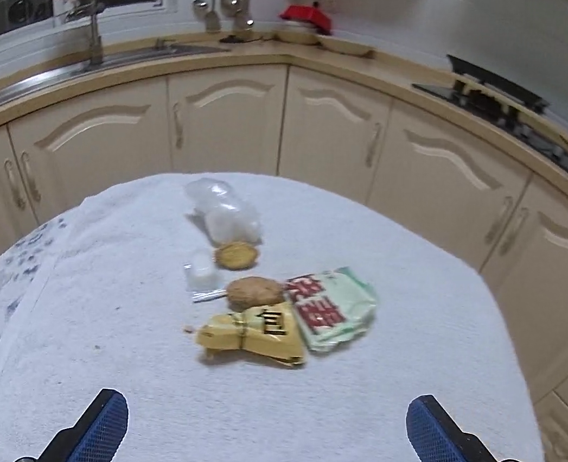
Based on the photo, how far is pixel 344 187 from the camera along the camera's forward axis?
110.9 centimetres

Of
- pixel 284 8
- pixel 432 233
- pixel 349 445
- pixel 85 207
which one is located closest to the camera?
pixel 349 445

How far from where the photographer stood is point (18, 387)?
0.194 meters

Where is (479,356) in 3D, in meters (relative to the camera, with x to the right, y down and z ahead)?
(0.187, 0.108, 0.267)

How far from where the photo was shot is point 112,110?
0.758 metres

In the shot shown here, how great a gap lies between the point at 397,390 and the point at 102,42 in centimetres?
144.6

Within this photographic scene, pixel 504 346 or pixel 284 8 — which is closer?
pixel 504 346

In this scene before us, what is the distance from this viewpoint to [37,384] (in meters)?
0.200

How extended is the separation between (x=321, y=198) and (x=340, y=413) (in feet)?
0.949

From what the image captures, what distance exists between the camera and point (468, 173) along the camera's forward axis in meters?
0.765

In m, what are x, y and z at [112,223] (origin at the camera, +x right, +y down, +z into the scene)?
(-0.201, -0.016, 0.368)

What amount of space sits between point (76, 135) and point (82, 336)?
26.51 inches

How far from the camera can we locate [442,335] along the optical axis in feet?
0.936

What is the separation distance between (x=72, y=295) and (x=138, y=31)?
1.294 metres

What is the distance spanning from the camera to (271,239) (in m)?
0.372

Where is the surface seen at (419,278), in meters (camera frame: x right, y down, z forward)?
(0.145, 0.046, 0.343)

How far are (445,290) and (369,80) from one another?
2.407 ft

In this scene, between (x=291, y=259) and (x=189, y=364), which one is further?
(x=291, y=259)

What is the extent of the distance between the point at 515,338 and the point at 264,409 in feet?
2.915

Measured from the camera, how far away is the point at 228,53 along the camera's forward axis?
961mm

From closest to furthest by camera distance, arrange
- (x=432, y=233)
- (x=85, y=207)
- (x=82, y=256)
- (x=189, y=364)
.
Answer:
(x=189, y=364), (x=82, y=256), (x=85, y=207), (x=432, y=233)

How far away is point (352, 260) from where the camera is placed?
35.7 centimetres

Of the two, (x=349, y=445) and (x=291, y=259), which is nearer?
(x=349, y=445)
